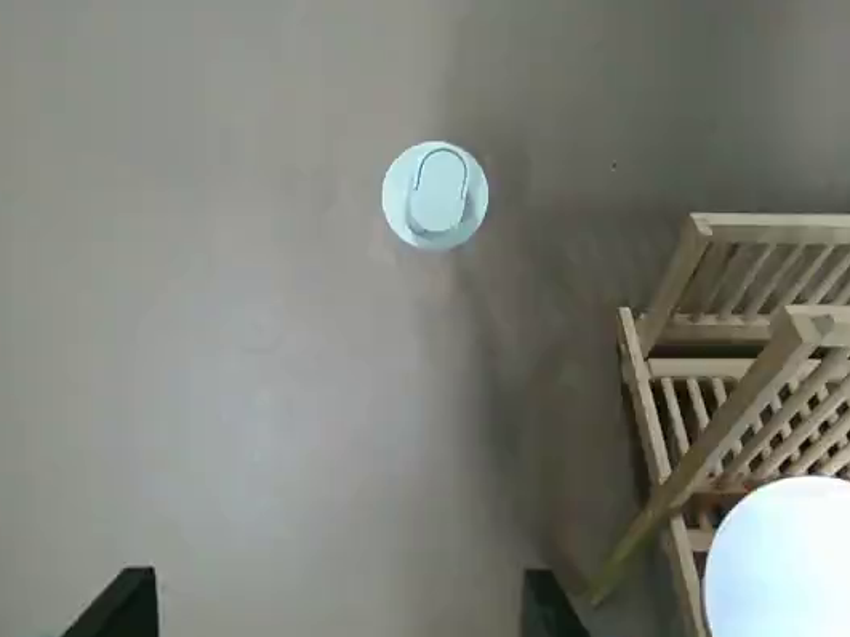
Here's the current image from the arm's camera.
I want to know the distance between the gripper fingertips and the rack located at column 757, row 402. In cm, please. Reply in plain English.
About 29.5 centimeters straight-line.
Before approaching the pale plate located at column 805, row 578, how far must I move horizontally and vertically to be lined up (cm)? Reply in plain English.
30.6 centimeters to the right and 12.4 centimeters down.
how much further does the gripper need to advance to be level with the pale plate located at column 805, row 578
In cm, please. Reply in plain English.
It's 26.8 centimeters.
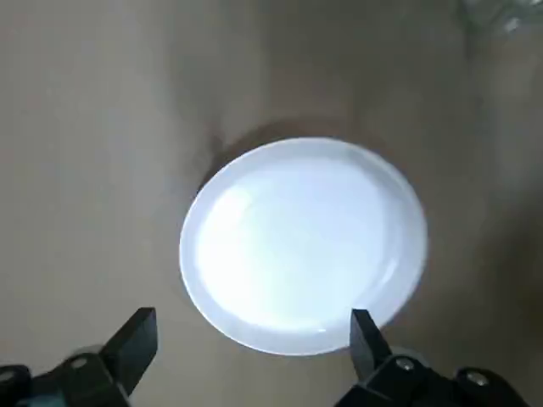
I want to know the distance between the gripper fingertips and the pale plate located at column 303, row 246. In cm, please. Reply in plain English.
About 11.7 centimeters straight-line.
